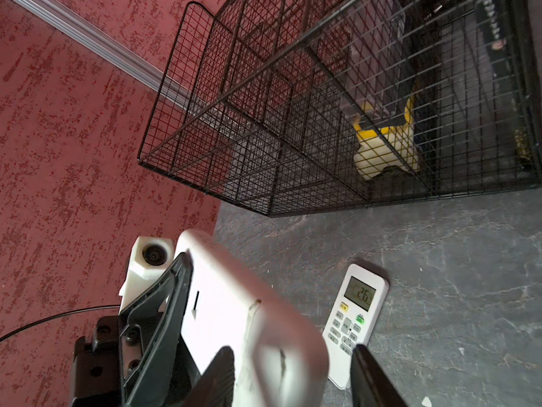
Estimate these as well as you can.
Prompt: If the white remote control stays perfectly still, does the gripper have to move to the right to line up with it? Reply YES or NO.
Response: YES.

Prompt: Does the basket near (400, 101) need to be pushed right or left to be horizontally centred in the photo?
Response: Left.

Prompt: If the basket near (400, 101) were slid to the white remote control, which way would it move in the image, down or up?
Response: Down.

